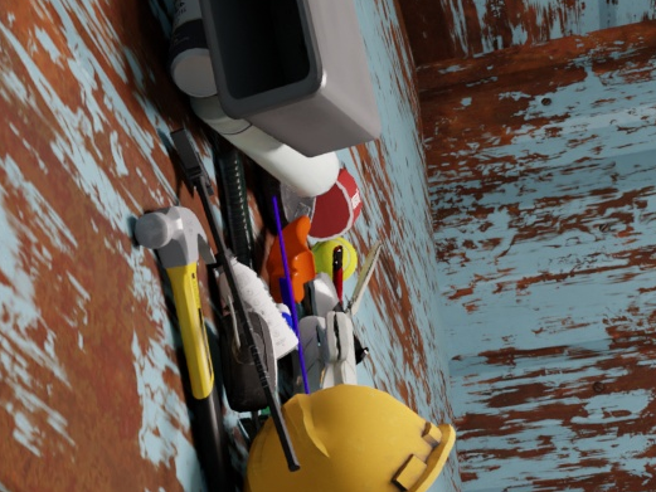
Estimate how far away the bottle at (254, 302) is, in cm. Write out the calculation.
Edges: (218, 278), (285, 356)
True size parallel to the image plane: about 9.9 cm
Size in pixels = sqrt((285 - 218)^2 + (356 - 278)^2) = 103 px
Focal length: about 1160 px
Distance = focal length * true size / size in pixels = 1160 * 9.9 / 103 = 111.5 cm
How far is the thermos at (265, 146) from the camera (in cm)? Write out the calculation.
Edges: (191, 105), (338, 176)
True size parallel to the image plane: about 17.1 cm
Size in pixels = sqrt((338 - 191)^2 + (176 - 105)^2) = 163 px
Distance = focal length * true size / size in pixels = 1160 * 17.1 / 163 = 121.7 cm
